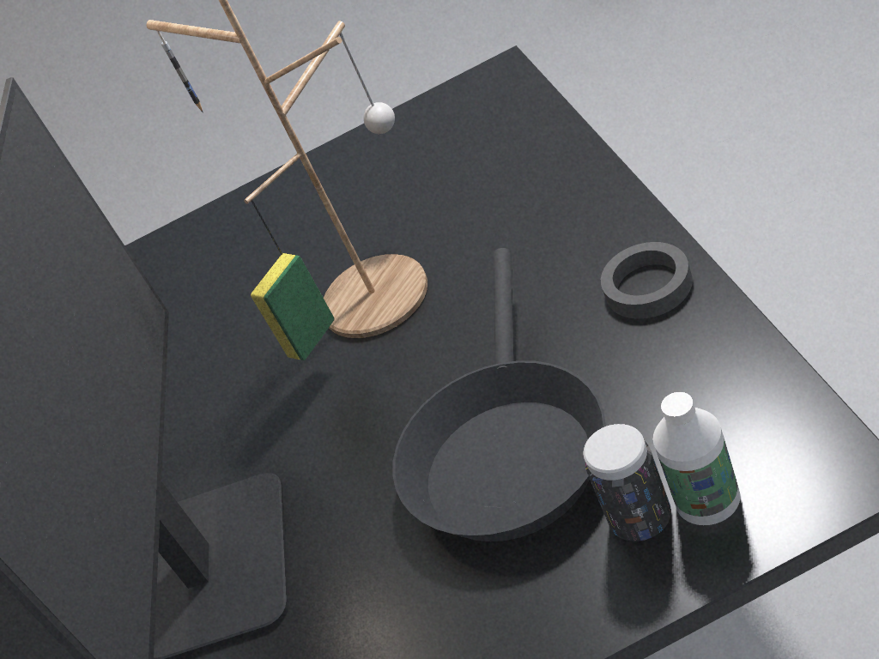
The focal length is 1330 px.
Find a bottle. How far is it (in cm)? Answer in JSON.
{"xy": [695, 462], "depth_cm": 125.9}
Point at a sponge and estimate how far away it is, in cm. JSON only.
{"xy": [293, 306], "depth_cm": 157.7}
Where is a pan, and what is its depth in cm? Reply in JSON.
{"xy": [499, 441], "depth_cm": 149.2}
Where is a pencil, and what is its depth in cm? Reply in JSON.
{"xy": [182, 75], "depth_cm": 158.8}
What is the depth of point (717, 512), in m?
1.31
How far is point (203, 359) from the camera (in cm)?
177.8
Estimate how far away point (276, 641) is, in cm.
140.5
